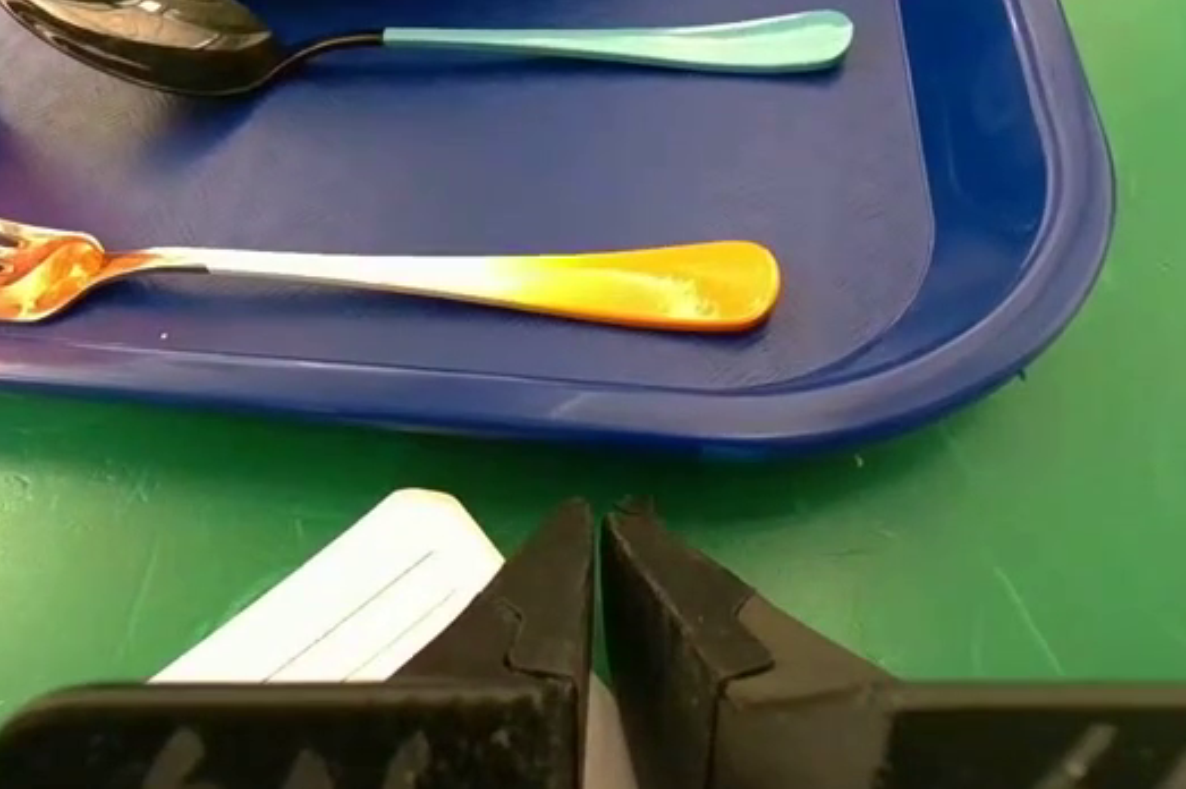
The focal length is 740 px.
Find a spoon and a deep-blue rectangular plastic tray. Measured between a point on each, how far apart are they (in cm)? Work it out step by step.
Spoon: at (175, 39), depth ≈ 17.0 cm
Deep-blue rectangular plastic tray: at (912, 168), depth ≈ 14.1 cm
Offset across the image ≈ 16.2 cm
Depth offset = 17.0 − 14.1 = 2.9 cm
Distance = √(offset across the image² + depth offset²) = √(16.2² + 2.9²) = 16.5 cm
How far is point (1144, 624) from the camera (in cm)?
9.9
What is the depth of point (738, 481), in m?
0.117
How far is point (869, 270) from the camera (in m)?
0.131
